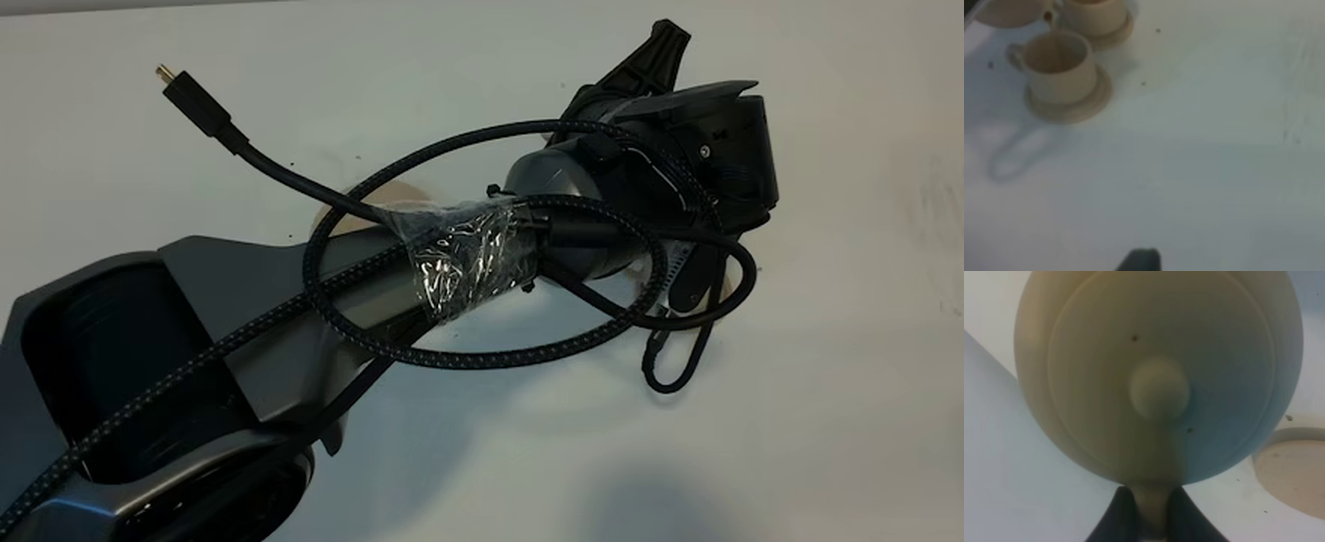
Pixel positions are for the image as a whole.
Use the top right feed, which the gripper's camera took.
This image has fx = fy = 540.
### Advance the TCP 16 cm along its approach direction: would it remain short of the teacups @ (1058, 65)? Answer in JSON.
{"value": true}

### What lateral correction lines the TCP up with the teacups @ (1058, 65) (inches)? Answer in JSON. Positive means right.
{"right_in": -5.2}

